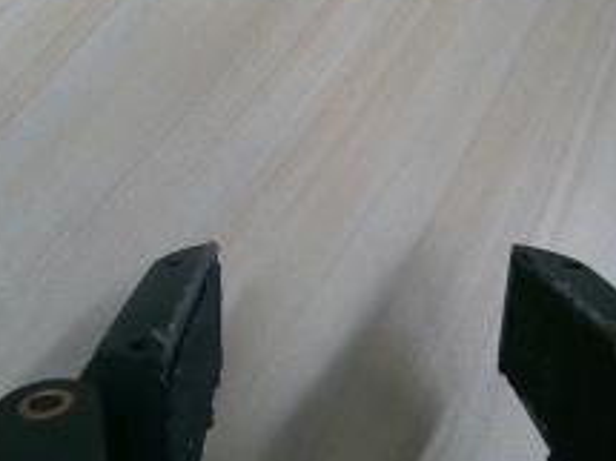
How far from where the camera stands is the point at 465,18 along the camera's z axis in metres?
0.15

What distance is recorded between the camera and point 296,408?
115mm

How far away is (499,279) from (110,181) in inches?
3.26

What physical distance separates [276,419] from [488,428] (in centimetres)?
4.2

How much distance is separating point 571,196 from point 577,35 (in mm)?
46

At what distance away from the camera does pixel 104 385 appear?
6.7cm

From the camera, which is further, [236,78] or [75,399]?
[236,78]

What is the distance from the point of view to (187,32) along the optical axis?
14.0 cm

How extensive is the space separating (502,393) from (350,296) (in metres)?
0.04

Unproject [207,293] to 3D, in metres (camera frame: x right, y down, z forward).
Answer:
(-0.014, 0.009, 0.087)

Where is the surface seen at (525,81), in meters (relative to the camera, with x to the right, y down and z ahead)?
(0.052, -0.036, 0.151)

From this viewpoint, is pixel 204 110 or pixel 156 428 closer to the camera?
pixel 156 428

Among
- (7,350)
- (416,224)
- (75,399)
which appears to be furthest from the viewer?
(416,224)

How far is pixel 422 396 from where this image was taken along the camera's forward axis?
0.12 m

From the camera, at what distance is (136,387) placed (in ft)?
0.22

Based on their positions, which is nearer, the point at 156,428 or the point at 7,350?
the point at 156,428

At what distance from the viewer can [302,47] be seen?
0.14m

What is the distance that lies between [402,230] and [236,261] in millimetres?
36

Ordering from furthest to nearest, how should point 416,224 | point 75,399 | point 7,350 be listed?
1. point 416,224
2. point 7,350
3. point 75,399

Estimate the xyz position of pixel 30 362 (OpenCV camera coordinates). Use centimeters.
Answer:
(-5.0, 2.4, 11.0)

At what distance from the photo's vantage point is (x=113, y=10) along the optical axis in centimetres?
13.8

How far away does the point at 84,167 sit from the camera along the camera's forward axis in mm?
125
